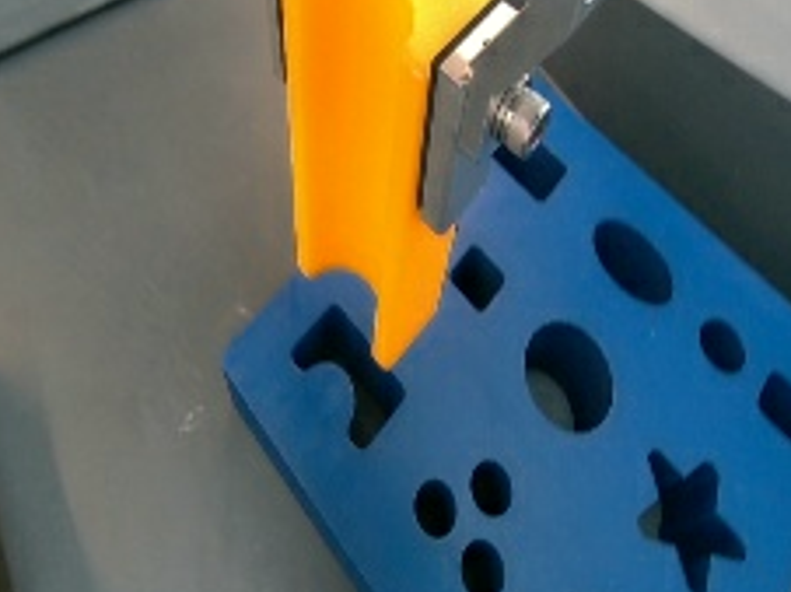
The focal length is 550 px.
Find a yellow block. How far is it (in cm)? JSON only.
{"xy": [369, 8], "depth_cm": 13.7}
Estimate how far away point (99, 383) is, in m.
0.307
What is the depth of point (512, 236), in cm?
29.5
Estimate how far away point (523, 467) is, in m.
0.246
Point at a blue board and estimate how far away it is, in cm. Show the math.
Location: (596, 439)
Edges: (363, 591), (771, 295)
Size in pixels = √((771 - 363)² + (591 - 295)²) = 504 px
Physical size ≈ 24.0 cm
Distance = focal length × physical size / size in pixels = 550 × 24.0 / 504 = 26.2 cm
